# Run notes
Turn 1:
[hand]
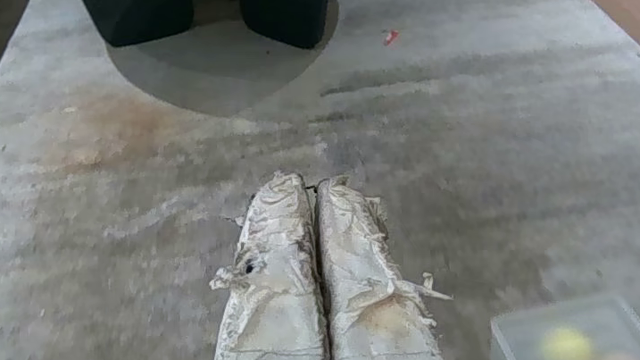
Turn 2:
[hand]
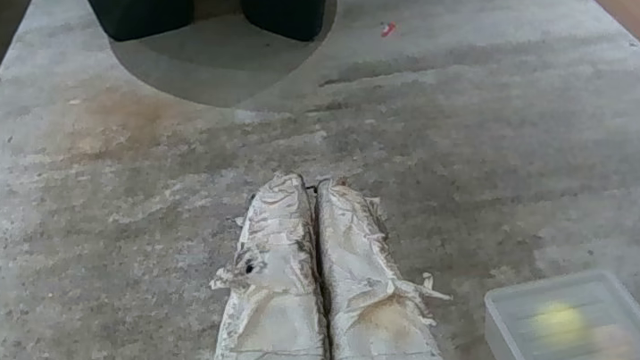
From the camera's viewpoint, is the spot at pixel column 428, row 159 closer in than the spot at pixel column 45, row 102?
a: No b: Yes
b
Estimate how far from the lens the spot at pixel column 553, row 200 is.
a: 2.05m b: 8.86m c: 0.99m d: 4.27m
c
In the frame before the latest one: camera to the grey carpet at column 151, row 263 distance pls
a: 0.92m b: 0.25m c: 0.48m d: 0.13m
a
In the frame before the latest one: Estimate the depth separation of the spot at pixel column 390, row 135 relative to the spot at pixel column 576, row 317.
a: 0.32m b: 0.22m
a
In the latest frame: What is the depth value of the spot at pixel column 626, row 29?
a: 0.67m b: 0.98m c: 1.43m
c
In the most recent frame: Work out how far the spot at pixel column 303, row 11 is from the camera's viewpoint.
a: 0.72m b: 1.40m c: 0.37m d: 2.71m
b
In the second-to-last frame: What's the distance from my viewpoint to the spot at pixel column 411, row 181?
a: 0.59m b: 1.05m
b
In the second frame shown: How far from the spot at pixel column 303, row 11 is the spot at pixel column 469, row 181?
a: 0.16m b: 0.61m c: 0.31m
b
